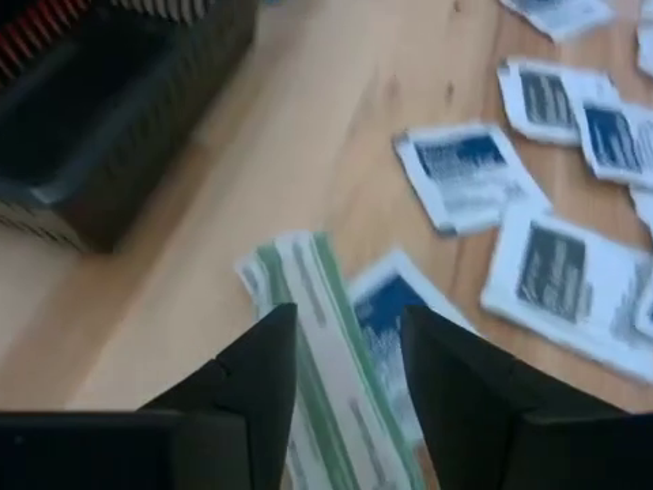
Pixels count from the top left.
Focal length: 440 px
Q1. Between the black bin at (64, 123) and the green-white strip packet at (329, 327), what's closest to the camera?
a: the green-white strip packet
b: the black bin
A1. a

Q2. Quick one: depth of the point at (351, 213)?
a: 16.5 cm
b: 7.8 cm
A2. a

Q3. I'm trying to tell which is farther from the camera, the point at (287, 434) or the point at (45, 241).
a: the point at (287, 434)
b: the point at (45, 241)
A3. b

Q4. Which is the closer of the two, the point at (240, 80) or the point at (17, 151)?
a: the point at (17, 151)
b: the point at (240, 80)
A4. a

